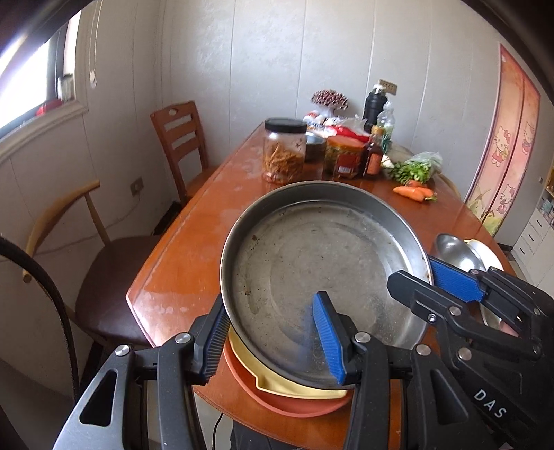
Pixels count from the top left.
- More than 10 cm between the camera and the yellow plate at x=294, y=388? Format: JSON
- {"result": true}
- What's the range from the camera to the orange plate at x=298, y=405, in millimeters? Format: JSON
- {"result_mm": 136}
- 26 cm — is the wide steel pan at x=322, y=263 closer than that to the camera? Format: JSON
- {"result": true}
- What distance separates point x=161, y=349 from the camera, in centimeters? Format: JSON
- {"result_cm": 7}
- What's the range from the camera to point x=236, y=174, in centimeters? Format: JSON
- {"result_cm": 50}
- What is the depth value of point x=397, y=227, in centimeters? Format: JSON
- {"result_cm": 14}
